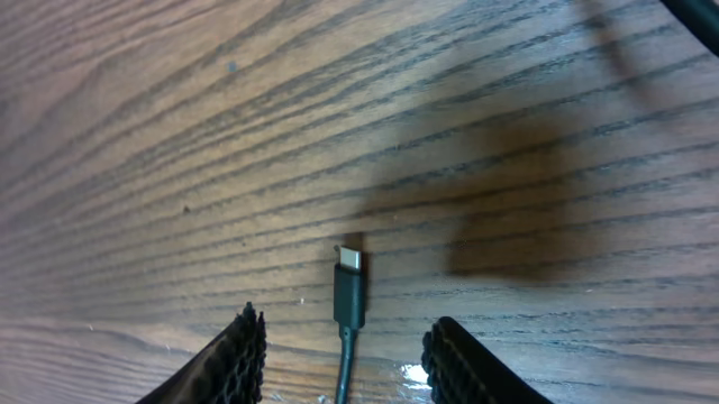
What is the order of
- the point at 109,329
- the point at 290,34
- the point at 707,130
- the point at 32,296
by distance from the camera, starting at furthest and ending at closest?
the point at 32,296 > the point at 109,329 > the point at 290,34 > the point at 707,130

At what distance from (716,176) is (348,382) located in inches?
4.97

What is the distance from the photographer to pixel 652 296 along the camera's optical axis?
97 mm

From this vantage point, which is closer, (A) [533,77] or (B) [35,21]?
(A) [533,77]

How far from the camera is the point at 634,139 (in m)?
0.091

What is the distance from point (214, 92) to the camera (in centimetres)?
13.4

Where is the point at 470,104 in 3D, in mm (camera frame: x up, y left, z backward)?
(27, -32, -104)

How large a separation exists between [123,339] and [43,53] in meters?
0.141

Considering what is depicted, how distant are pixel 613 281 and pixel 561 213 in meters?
0.023

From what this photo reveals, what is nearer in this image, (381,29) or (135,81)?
(381,29)

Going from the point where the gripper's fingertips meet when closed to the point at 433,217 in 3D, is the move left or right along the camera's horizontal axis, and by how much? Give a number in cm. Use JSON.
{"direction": "right", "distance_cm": 2.4}

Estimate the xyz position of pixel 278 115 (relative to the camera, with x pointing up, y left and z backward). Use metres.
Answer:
(0.030, 0.027, -0.126)

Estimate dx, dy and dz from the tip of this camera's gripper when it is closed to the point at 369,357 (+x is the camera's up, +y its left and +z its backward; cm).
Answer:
(-2.3, -0.5, -3.8)

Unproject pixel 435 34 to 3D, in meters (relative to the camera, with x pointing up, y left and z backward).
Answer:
(0.047, -0.022, -0.103)

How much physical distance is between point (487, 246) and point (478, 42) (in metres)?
0.059

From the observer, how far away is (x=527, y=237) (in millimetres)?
105

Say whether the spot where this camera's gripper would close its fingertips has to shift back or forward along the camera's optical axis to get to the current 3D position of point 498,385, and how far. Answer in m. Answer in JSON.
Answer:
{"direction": "back", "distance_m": 0.034}

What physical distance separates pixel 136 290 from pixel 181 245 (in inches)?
1.63

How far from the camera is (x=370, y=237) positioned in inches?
4.84

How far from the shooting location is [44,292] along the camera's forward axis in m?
0.202

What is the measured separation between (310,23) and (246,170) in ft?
0.184

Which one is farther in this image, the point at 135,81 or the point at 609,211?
the point at 135,81

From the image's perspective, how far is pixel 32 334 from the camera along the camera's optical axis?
21.5 cm

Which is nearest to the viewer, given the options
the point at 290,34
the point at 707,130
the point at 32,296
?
the point at 707,130

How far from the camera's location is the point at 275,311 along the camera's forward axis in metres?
0.144

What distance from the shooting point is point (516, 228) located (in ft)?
0.347

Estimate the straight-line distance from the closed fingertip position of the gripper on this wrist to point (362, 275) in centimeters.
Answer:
3.1
